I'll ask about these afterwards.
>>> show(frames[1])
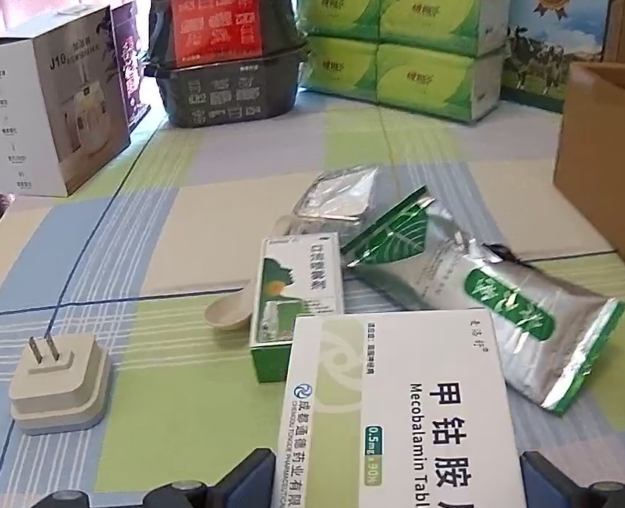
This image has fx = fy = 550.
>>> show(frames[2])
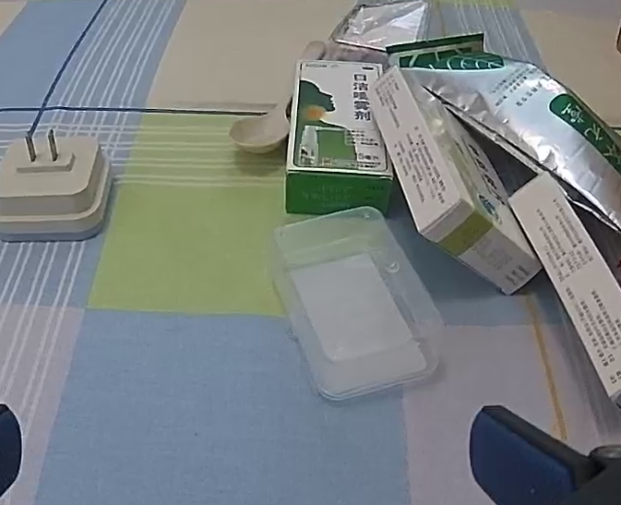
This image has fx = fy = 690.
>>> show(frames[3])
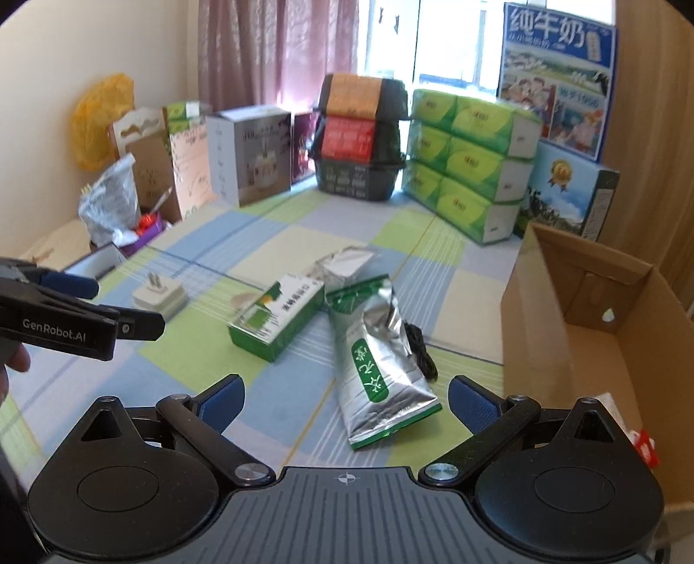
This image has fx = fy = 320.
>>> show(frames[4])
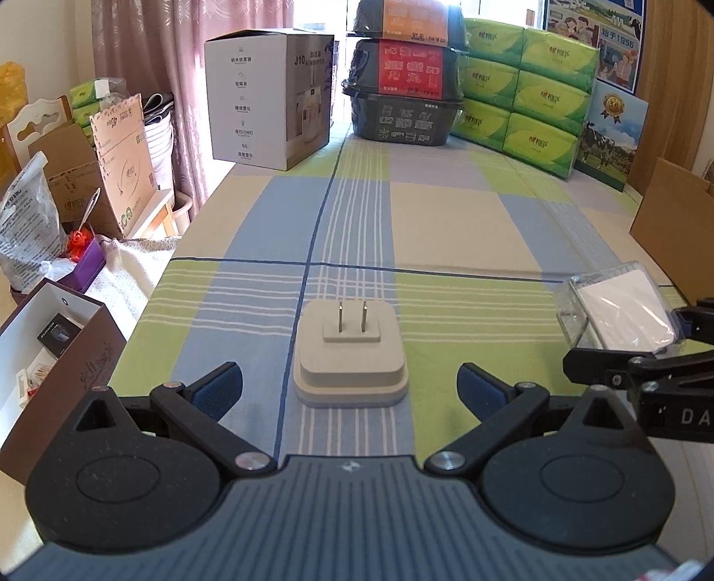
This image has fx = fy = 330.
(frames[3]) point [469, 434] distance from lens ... 10.5 inches.
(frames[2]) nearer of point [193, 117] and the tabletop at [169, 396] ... The tabletop at [169, 396].
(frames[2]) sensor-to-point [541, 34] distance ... 20.9 inches.
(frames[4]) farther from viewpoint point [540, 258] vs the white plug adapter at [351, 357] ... Point [540, 258].
